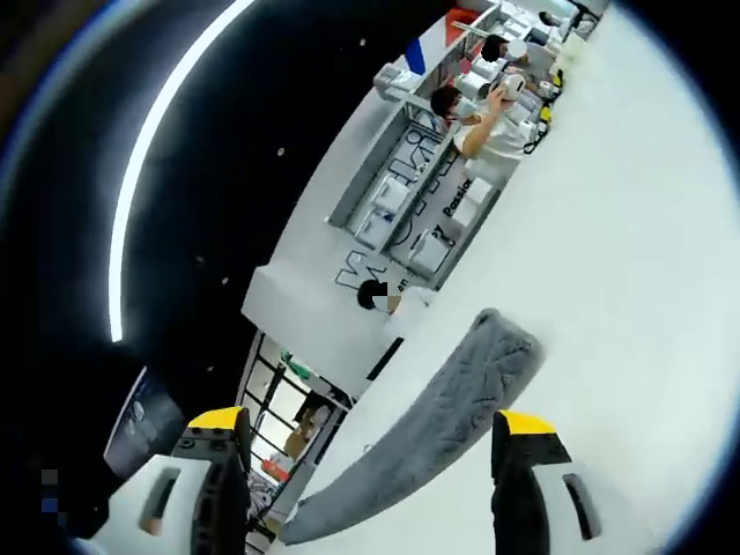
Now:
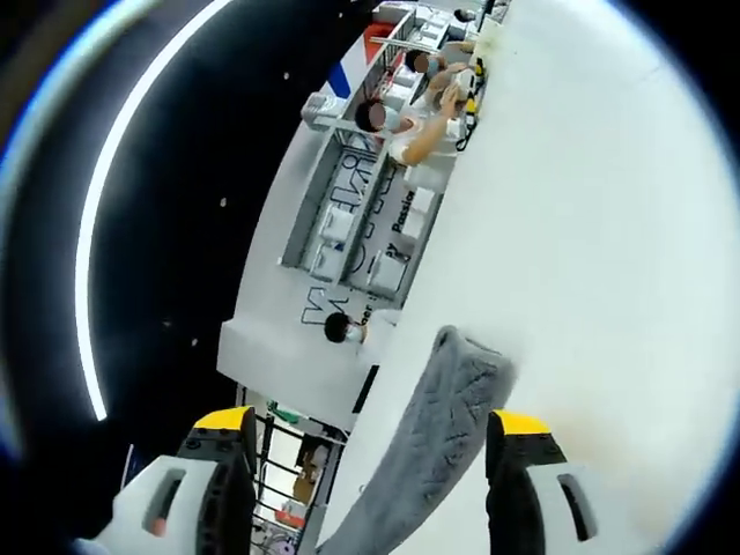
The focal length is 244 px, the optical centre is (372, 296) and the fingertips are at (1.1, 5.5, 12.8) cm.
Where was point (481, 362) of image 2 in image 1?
[520, 338]
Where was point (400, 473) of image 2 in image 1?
[421, 430]
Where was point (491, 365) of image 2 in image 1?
[527, 343]
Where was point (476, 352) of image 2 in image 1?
[516, 330]
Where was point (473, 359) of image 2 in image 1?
[513, 334]
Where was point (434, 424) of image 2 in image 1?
[462, 391]
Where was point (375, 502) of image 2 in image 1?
[384, 457]
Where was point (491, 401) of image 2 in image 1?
[521, 374]
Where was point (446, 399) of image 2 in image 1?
[480, 368]
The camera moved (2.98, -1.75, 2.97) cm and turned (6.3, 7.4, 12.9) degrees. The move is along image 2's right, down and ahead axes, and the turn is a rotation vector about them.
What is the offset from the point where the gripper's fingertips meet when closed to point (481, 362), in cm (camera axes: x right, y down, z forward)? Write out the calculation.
In image 1: (520, 338)
Lens distortion: too large to triangulate
Estimated depth ≈ 15.3 cm
Right of the camera ≈ 7.6 cm
Down from the camera ≈ 4.6 cm
Offset = (right, down, depth) - fingertips = (7.6, 4.6, 15.3) - (1.1, 5.5, 12.8) = (6.5, -0.9, 2.5) cm
Between the fingers? no
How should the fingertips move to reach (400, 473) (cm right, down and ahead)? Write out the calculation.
In image 1: (421, 430)
Lens distortion: too large to triangulate
Estimated depth ≈ 22.0 cm
Right of the camera ≈ 3.2 cm
Down from the camera ≈ 19.9 cm
Offset = (right, down, depth) - fingertips = (3.2, 19.9, 22.0) - (1.1, 5.5, 12.8) = (2.1, 14.4, 9.2) cm
Between the fingers? no
